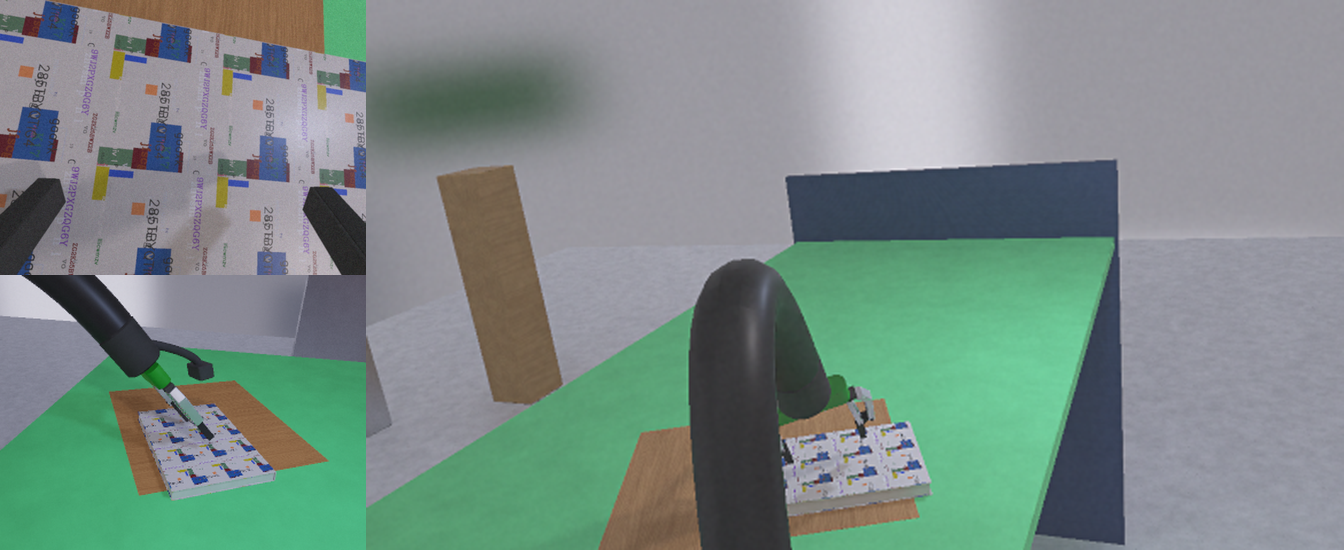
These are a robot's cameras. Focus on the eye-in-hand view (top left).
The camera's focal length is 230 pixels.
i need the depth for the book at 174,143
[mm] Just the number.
110
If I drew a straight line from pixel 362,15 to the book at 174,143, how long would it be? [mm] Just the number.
175
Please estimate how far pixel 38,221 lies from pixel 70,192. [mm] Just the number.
28
